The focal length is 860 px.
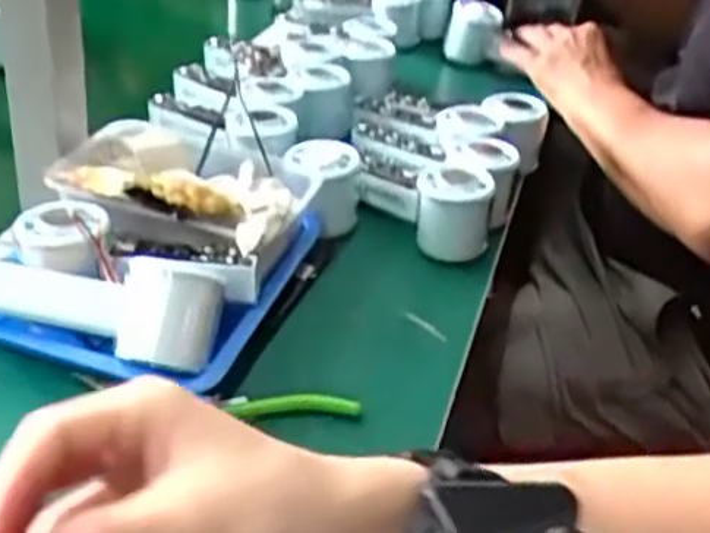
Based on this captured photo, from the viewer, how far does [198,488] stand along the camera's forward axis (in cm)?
29.2

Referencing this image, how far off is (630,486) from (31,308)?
0.333m

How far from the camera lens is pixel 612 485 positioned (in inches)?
15.90

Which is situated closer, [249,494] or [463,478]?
[249,494]

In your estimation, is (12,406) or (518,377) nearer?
(12,406)

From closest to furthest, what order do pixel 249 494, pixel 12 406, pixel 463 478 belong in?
pixel 249 494 → pixel 463 478 → pixel 12 406

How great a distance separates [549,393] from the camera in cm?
86.7

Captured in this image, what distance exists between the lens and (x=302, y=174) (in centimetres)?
63.4

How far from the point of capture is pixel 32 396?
538mm

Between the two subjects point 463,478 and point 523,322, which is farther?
point 523,322

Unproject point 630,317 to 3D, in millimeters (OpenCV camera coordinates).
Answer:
(268, 49, 848)

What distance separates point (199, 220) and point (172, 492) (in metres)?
0.273

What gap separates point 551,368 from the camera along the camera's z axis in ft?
2.853

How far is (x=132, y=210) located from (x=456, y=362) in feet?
0.768

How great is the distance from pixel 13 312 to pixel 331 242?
258mm

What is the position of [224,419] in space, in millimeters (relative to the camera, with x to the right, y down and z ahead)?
(-48, 57, 314)

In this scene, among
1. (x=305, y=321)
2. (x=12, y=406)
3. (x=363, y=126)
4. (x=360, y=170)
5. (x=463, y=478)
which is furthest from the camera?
(x=363, y=126)

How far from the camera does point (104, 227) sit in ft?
1.732

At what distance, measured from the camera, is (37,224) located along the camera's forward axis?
511mm

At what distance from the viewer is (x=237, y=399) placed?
503mm

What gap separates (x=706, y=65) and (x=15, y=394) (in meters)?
0.686

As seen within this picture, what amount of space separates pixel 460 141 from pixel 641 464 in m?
0.378

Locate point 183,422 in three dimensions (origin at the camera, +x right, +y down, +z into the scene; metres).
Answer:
(-0.062, 0.057, 0.308)
